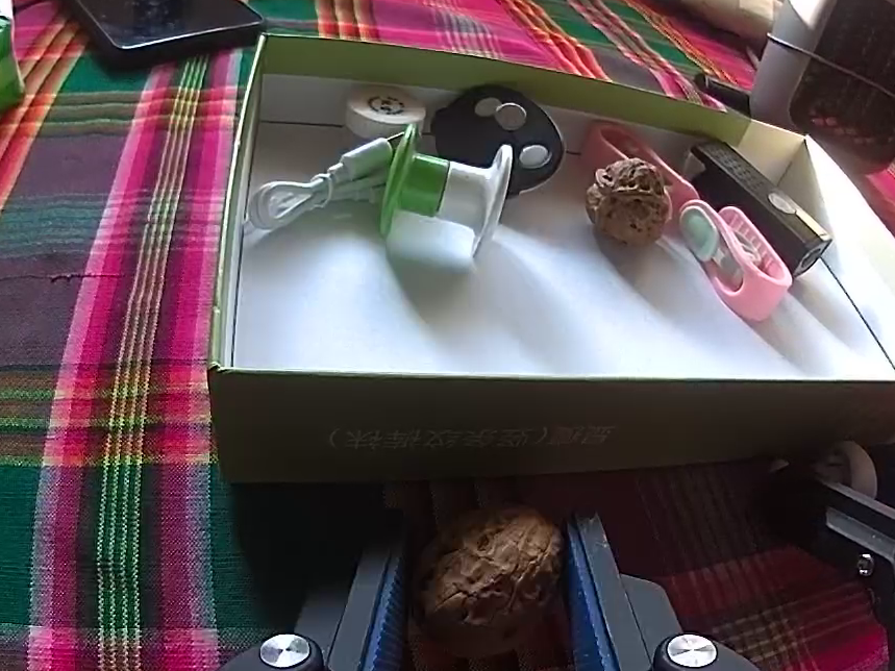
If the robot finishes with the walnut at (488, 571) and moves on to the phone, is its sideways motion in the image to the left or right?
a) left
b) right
a
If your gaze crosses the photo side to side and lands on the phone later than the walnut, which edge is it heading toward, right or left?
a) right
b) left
b
